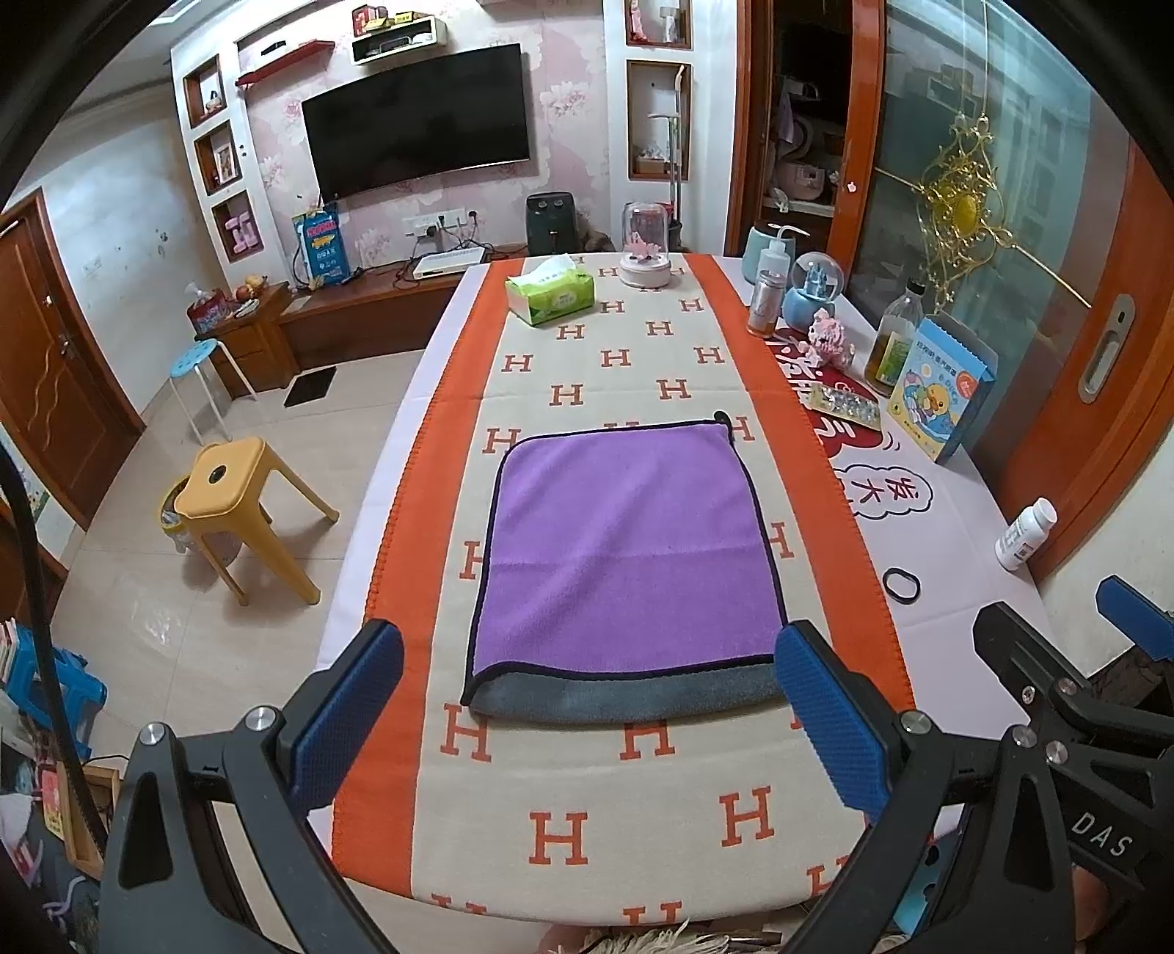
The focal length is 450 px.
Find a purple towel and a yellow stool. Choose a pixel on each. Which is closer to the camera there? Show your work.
Purple towel: at (629, 561), depth ≈ 43.4 cm
Yellow stool: at (221, 494), depth ≈ 93.2 cm
Depths: 43.4 < 93.2
Closer to the camera: purple towel
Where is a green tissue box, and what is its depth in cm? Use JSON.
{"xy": [556, 289], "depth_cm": 71.4}
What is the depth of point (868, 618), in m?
0.379
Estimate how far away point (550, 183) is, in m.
1.799
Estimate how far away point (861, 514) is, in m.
0.463
